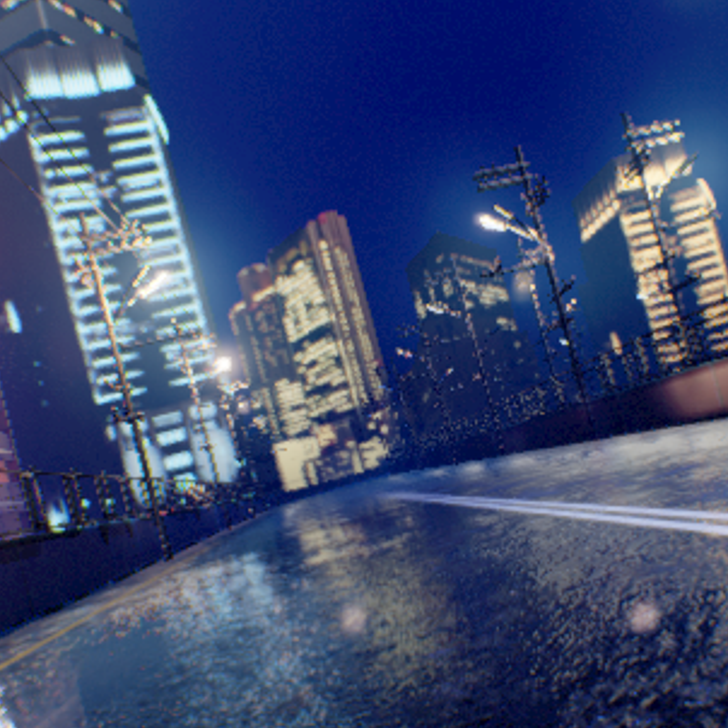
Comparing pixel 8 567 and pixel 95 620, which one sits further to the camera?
pixel 8 567

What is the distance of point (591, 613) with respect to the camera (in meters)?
3.40

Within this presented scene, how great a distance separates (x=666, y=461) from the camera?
10006 mm

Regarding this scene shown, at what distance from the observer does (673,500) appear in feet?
20.5

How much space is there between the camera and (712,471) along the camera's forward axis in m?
7.52

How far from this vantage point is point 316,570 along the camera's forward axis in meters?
8.56

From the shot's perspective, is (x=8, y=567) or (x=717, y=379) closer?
(x=8, y=567)

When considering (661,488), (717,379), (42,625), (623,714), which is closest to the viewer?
(623,714)

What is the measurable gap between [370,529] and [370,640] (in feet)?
27.8

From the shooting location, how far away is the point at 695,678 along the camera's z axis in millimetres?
2266

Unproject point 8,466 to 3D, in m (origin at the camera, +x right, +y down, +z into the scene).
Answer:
(-21.42, 6.63, 49.70)

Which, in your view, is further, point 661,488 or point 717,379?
point 717,379

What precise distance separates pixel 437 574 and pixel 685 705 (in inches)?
150

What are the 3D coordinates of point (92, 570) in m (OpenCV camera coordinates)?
(-5.56, 4.41, 16.55)

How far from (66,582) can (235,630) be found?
10167 mm

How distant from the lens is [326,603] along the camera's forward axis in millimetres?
5935

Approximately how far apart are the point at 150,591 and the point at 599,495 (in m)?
7.31

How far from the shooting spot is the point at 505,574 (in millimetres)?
5005

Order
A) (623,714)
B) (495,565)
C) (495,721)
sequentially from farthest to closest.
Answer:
1. (495,565)
2. (495,721)
3. (623,714)

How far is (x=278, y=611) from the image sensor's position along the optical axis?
247 inches

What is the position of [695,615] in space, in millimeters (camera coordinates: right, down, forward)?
(1341, 1025, 2903)

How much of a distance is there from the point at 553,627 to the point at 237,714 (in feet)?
4.85

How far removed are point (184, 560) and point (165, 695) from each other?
50.7ft
